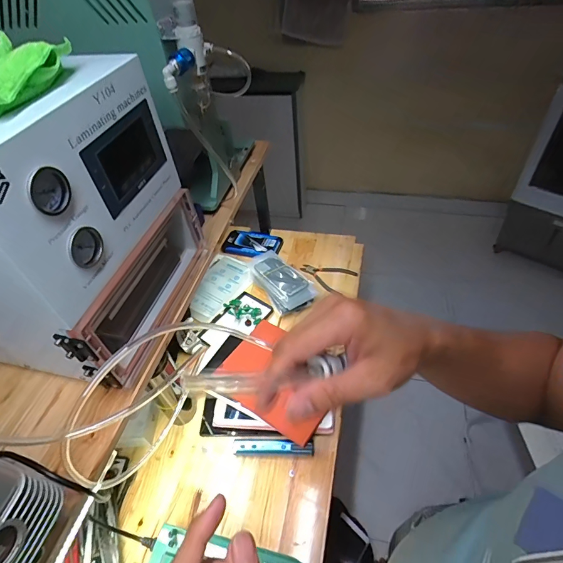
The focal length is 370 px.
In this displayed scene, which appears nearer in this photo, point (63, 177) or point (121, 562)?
point (63, 177)

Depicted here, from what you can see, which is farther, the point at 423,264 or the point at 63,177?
the point at 423,264

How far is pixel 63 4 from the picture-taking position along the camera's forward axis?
0.479m

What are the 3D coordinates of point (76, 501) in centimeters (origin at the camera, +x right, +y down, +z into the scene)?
(-22.8, 24.5, 40.9)

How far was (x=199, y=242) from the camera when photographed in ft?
2.060

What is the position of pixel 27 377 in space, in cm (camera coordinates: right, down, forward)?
(-35.5, 13.5, 51.4)

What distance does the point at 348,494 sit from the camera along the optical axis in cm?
133.4

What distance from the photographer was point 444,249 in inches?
67.83

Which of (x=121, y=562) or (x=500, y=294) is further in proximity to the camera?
(x=500, y=294)

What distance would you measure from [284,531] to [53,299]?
1.744 ft

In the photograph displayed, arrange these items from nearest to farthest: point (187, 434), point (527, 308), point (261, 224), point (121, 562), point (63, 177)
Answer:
point (63, 177) < point (121, 562) < point (187, 434) < point (261, 224) < point (527, 308)

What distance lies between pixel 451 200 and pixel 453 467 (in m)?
1.293

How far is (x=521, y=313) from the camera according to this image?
167.1 cm

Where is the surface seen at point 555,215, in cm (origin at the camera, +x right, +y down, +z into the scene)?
(100.0, -23.9, 133.9)

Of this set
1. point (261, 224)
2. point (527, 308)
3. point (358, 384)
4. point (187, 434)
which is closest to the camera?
point (358, 384)

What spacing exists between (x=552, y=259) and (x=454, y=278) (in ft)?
1.264

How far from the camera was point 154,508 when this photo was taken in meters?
0.658

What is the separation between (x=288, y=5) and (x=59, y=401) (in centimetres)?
159.7

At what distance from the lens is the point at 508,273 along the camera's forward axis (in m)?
1.657

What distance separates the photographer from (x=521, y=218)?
1397 mm

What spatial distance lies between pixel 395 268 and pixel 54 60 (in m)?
1.664

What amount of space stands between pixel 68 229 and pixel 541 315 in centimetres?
188.4

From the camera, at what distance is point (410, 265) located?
1.801 metres
